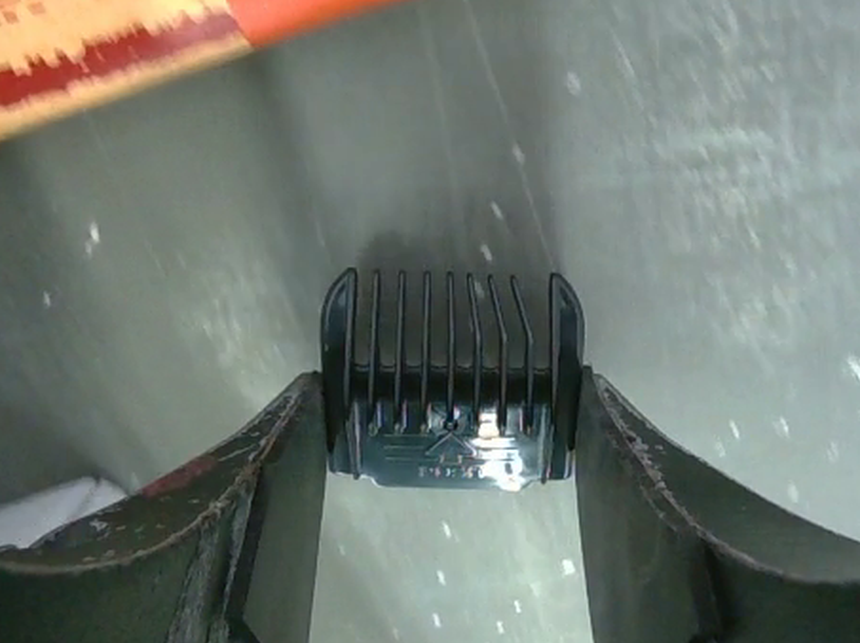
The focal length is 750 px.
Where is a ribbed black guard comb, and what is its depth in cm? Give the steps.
Position in the image: (483, 416)
Endpoints: (325, 377), (579, 384)
Size in pixels = √((579 - 325)² + (384 - 377)²) = 254 px
Physical size ≈ 4.8 cm
Depth = focal length · physical size / size in pixels = 750 · 4.8 / 254 = 14.2 cm
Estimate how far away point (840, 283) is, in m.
0.147
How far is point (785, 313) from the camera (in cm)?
15.0
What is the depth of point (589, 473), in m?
0.121
